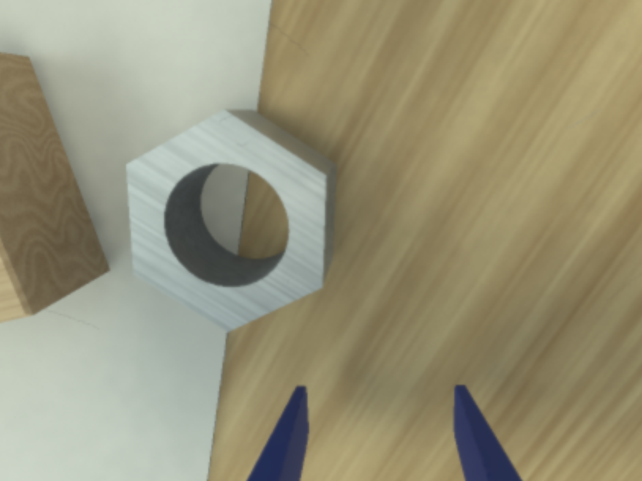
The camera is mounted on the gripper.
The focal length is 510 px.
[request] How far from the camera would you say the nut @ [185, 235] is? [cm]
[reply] 11.1cm
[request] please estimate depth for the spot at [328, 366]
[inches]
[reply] 5.1in
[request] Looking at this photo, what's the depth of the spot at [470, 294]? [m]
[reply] 0.120m
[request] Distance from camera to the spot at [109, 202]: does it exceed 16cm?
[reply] No
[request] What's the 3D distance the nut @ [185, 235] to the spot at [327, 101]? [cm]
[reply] 4.3cm
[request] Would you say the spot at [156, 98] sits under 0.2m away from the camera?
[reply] Yes
